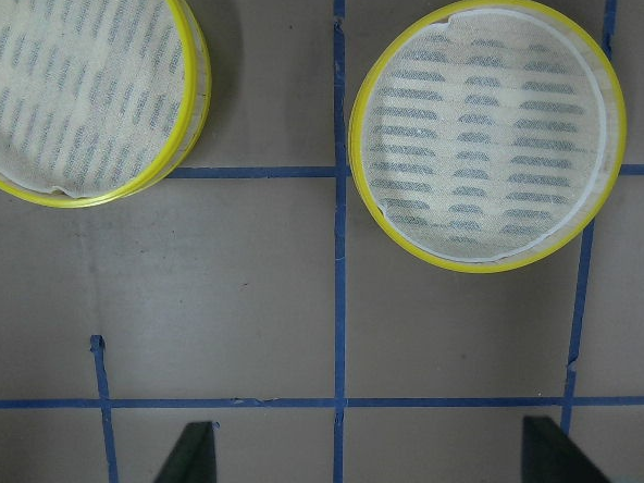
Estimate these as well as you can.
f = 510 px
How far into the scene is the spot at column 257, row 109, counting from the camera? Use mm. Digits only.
462

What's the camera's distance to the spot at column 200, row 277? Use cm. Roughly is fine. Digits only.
50

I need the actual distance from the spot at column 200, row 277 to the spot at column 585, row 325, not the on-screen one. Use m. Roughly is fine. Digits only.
0.39

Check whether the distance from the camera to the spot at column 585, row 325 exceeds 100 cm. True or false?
false

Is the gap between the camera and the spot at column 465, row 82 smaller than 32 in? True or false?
true

